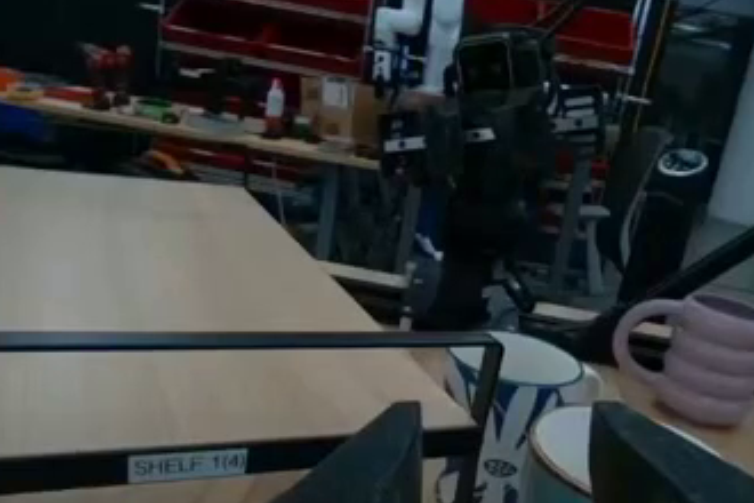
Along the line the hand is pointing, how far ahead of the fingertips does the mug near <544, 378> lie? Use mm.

291 mm

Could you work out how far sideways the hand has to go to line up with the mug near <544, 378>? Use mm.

Right: 43 mm

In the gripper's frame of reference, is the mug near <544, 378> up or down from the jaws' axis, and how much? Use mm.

Down: 125 mm

